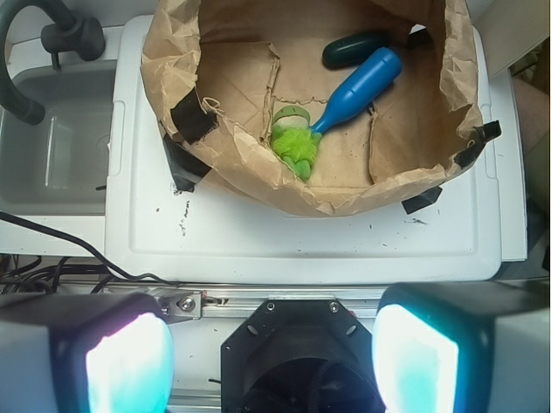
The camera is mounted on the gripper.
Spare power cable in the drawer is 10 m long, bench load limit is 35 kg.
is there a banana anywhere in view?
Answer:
No, no banana in view.
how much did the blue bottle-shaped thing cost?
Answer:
Can't tell the price from a photo.
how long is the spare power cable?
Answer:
The spare power cable is 10 m long.
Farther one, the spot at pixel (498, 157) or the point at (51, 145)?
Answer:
point at (51, 145)
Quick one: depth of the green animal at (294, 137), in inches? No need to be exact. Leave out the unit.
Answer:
10
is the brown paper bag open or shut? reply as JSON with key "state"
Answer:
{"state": "open"}
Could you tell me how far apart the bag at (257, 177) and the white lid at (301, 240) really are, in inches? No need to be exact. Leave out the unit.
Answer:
5
